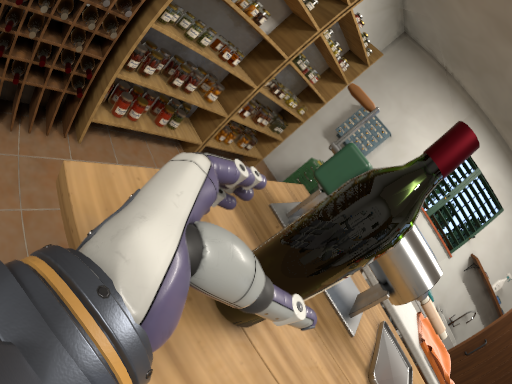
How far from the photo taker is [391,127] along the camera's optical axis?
103.12 inches

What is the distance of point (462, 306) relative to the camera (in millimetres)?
2098

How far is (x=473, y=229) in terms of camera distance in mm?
2108

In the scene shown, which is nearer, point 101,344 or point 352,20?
point 101,344

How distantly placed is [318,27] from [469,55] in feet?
5.264

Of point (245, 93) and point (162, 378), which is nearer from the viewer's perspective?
point (162, 378)

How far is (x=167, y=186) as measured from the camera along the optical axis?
10.4cm

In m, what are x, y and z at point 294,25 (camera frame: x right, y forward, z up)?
(0.281, 1.600, 1.214)

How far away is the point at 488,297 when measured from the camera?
75.99 inches

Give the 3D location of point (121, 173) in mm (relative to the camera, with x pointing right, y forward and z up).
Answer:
(-159, 277, 22)

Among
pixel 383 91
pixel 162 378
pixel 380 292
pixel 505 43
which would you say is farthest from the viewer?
pixel 383 91

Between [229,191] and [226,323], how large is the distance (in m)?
0.148

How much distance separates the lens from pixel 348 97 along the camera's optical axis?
9.432 ft

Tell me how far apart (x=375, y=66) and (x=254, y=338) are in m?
3.305

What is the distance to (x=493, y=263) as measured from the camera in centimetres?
194.3

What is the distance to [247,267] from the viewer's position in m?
0.106

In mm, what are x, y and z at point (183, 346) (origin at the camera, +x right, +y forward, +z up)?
(-66, 200, -141)

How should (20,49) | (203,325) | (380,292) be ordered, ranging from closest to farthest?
(203,325)
(380,292)
(20,49)

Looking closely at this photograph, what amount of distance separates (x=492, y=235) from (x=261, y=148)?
9.425 feet

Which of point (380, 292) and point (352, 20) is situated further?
point (352, 20)

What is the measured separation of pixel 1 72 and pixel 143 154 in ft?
3.651

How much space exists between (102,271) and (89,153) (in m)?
1.563

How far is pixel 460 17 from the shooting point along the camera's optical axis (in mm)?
1317
